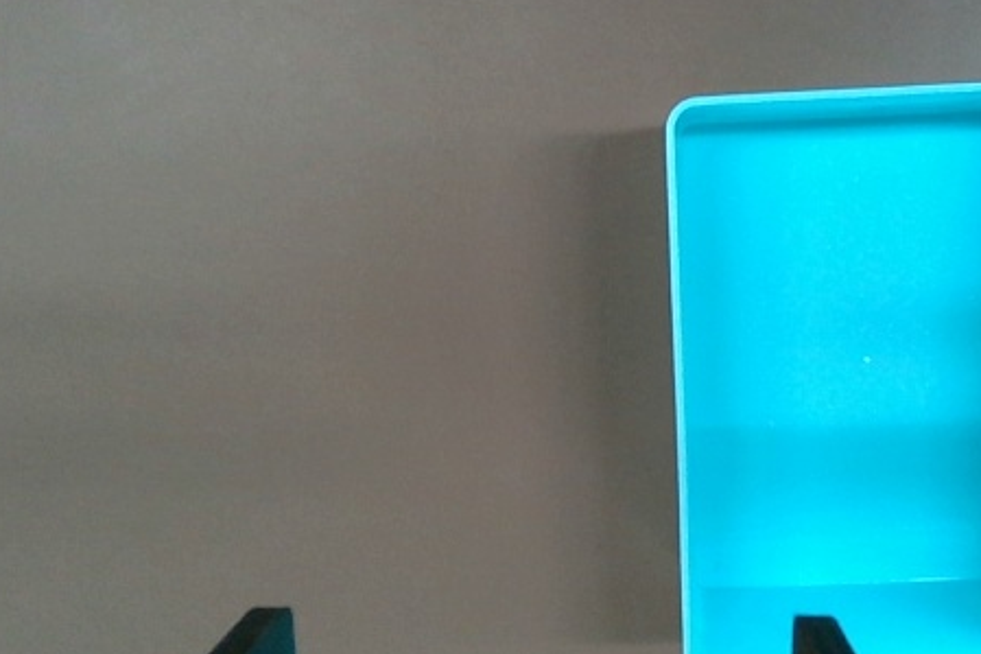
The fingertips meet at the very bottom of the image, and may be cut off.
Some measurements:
To aim the arm at the blue box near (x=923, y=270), jog it 204 mm to the right and 51 mm up.
Looking down the gripper's axis, the fingertips are behind the blue box by 347 mm.
